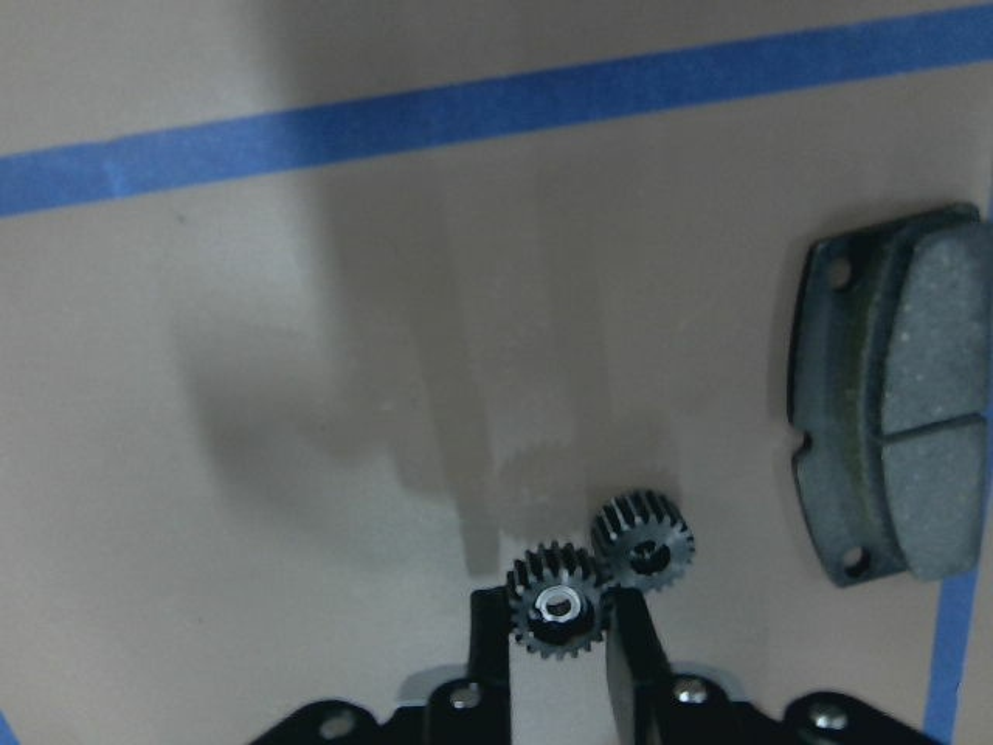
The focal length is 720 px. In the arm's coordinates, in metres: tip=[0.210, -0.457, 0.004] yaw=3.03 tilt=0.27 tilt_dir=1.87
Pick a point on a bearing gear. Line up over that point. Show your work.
Bearing gear: pixel (643, 536)
Spot straight below the gripper: (556, 633)
Gap right in the picture ≈ 0.020 m
Gap up in the picture ≈ 0.022 m
Picture right, in the arm's axes = (cos(yaw), sin(yaw)) = (cos(3.03), sin(3.03)) = (-0.994, 0.111)
Picture up, in the arm's axes = (-sin(yaw), cos(yaw)) = (-0.111, -0.994)
Move = gap right × picture right + gap up × picture up = 0.020 × (-0.994, 0.111) + 0.022 × (-0.111, -0.994) = (-0.022, -0.020) m
Goal = tip + move = (0.210, -0.457) + (-0.022, -0.020) = (0.188, -0.477) m
Length of the move = √((-0.022)² + (-0.020)²) = 0.030 m
Lined up to begin with (within 0.02 m)? 0.030 ≥ 0.02, so no
